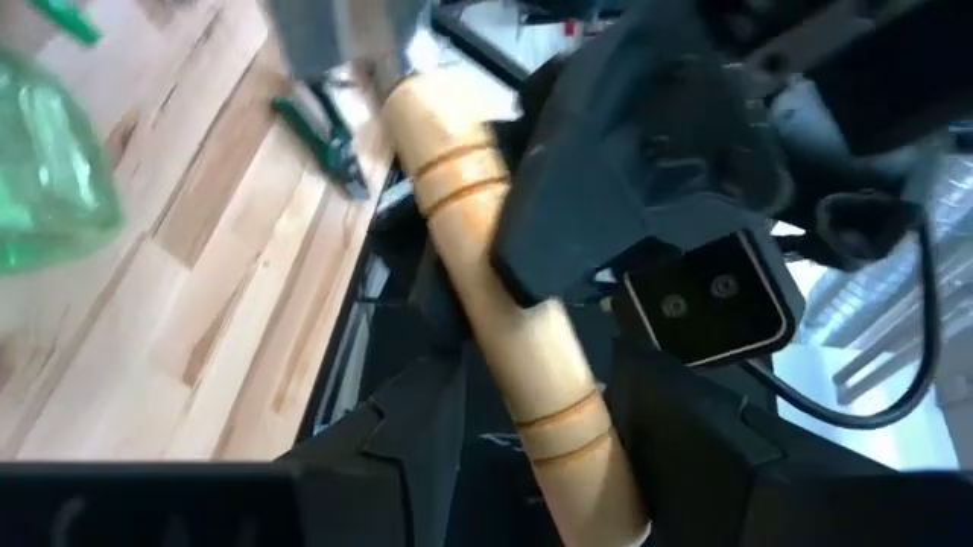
Using the camera on the wrist, should the hand be nudged up or down to point right at the wooden handle?

up

Relative to the gripper, how far over to the left or right is the wooden handle? In centimetres, please.

1.7 cm left

